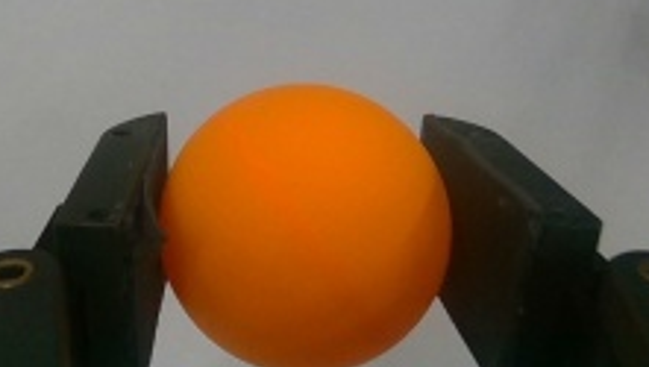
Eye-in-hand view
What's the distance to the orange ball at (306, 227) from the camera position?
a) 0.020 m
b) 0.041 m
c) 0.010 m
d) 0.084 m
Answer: d)
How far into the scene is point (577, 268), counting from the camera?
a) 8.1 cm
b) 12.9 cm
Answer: a)
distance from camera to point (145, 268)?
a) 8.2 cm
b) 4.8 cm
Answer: a)
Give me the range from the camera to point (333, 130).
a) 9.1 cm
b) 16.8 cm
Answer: a)
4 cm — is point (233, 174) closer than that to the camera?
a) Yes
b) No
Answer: b)
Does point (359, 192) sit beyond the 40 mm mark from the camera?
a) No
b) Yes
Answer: b)
